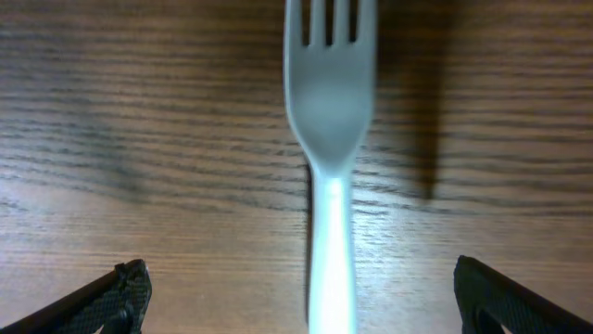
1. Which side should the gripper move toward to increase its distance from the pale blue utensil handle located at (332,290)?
Left.
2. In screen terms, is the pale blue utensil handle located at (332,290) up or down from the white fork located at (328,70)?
Down.
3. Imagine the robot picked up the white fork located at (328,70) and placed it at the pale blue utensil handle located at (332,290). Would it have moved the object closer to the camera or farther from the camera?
Farther.
